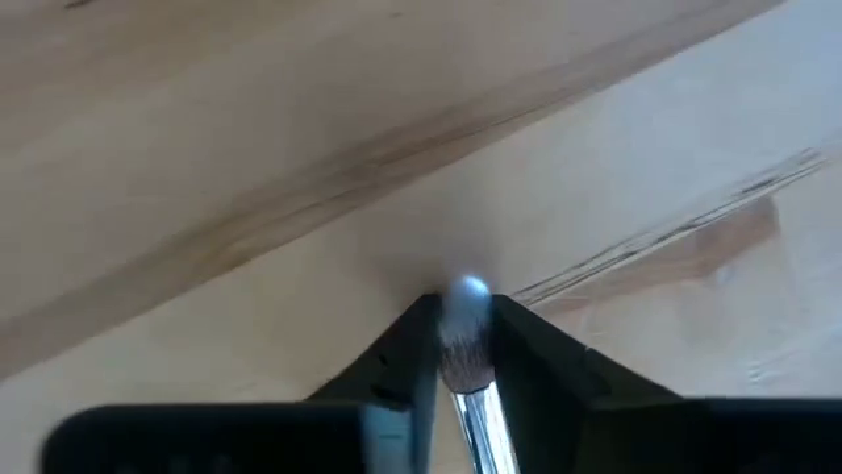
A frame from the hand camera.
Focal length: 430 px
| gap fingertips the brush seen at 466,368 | 1.6 cm |
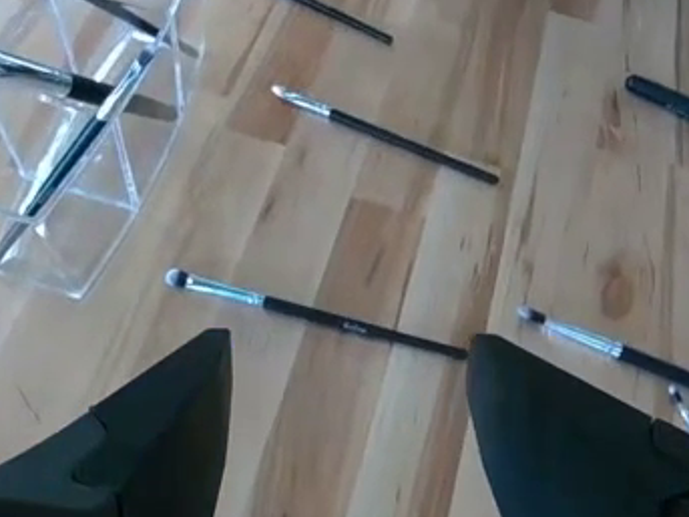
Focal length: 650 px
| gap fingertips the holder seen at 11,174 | 30.3 cm |
